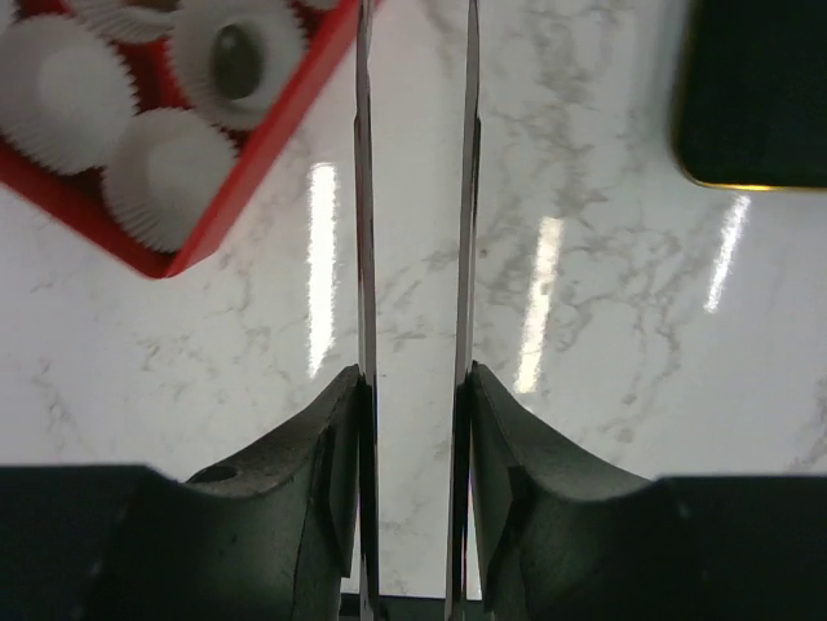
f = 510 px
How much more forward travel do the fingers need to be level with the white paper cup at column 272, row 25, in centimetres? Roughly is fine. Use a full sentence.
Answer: Measured along the approach axis, the fingertips are short of the white paper cup at column 272, row 25 by 20 centimetres.
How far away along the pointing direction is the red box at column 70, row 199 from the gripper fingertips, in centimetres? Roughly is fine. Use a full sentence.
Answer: Ignoring sideways offset, the red box at column 70, row 199 is ahead of the fingertips along the gripper's axis by 14 centimetres.
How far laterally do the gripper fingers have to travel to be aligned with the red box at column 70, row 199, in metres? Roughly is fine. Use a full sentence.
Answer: Compared with the fingertips, the red box at column 70, row 199 sits off to the side by 0.19 metres left.
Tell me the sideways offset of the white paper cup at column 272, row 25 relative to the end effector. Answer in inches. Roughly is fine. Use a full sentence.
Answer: Compared with the fingertips, the white paper cup at column 272, row 25 sits off to the side by 3 inches left.
